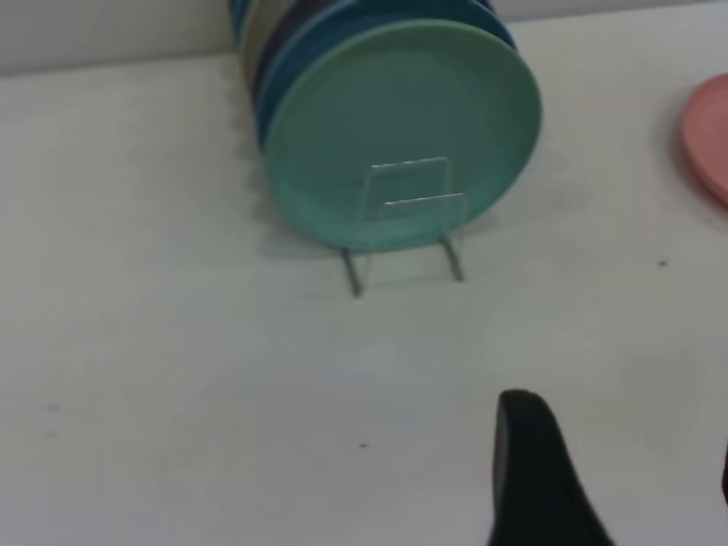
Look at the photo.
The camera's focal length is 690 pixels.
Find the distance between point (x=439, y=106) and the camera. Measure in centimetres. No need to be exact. 48
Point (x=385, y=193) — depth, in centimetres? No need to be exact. 53
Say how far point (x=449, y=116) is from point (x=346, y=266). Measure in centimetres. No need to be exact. 14
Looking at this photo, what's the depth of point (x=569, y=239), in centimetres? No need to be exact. 58
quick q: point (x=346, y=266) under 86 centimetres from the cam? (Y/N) Y
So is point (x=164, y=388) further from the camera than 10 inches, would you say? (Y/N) Y
